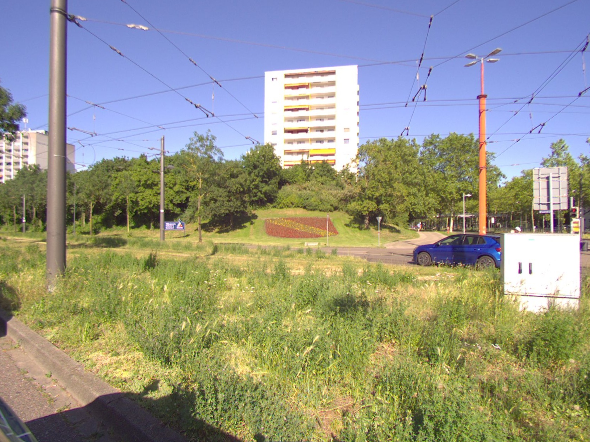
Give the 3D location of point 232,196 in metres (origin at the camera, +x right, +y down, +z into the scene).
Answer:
(-7.77, -2.99, 45.84)

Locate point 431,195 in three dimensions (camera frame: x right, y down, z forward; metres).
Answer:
(26.81, -4.96, 73.13)

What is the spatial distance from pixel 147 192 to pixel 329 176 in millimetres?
29926

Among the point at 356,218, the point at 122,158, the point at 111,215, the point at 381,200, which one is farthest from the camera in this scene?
the point at 111,215

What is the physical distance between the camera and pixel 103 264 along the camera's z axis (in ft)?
37.3

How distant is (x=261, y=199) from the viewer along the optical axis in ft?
172

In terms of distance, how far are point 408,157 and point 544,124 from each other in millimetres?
61360

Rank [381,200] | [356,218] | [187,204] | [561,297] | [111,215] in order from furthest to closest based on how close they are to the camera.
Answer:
[111,215], [187,204], [356,218], [381,200], [561,297]

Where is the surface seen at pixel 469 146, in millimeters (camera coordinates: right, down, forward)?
(32768, -13627, 69952)

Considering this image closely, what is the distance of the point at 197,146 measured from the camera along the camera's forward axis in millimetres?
26260

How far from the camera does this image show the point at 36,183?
162 feet

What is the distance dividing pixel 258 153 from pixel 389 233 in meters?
21.1

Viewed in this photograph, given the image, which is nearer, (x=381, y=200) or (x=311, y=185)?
(x=381, y=200)

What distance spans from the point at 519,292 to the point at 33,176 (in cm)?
6081

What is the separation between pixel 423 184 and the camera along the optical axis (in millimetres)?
70764

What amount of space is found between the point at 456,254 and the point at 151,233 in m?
48.9

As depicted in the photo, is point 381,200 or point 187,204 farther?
point 187,204

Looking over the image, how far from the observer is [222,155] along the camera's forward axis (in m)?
24.9

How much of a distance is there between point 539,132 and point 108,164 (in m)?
62.3

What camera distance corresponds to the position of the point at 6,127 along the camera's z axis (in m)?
15.1

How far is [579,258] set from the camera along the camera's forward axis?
20.9 ft

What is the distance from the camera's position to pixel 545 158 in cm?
5470

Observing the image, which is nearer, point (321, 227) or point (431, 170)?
point (321, 227)
